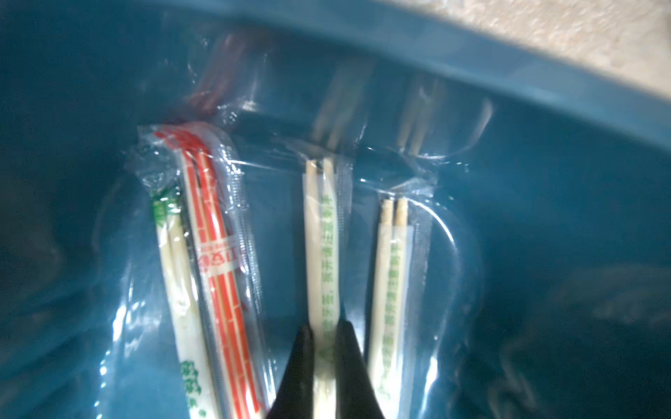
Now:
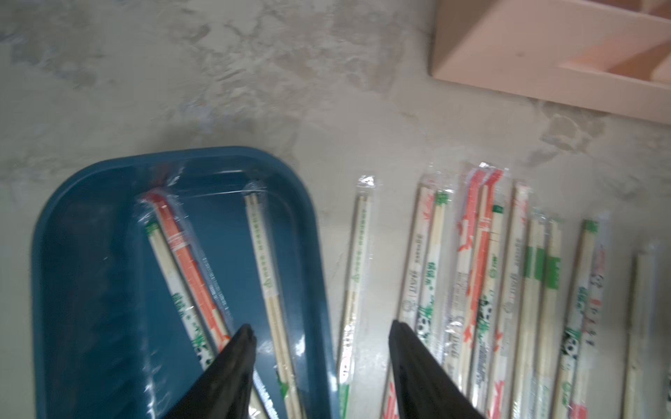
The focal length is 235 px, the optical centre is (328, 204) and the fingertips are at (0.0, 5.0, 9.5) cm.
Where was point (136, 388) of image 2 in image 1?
out of view
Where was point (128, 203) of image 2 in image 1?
[119, 136]
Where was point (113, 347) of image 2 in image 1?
out of view
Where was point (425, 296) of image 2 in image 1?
out of view
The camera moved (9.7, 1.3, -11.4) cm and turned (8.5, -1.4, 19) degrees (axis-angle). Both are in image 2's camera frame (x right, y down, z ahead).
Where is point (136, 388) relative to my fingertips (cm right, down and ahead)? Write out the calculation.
In image 1: out of view, so can't triangulate
Depth by eye ≈ 18.2 cm
Right of the camera ≈ -14.8 cm
Down from the camera ≈ 13.4 cm
Offset = (right, down, depth) − fingertips = (-14.8, 13.4, 18.2) − (0.0, 5.0, 9.5) = (-14.8, 8.4, 8.7) cm
If I closed now, would that point be between the fingertips? no
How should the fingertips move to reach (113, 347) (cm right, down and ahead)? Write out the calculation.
In image 1: out of view, so can't triangulate
Depth by eye ≈ 17.2 cm
Right of the camera ≈ -15.7 cm
Down from the camera ≈ 9.9 cm
Offset = (right, down, depth) − fingertips = (-15.7, 9.9, 17.2) − (0.0, 5.0, 9.5) = (-15.7, 4.9, 7.7) cm
If I closed now, would that point be between the fingertips? no
